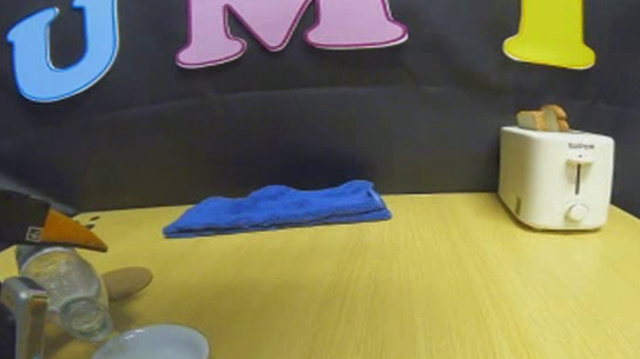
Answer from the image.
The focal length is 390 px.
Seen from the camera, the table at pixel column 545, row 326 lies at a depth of 249 mm.
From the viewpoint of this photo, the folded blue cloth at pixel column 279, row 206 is 625 mm away.
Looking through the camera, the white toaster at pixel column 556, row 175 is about 433 mm away.
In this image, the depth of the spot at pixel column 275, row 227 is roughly 577 mm.
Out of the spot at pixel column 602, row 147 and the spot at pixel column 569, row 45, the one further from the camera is the spot at pixel column 569, row 45.
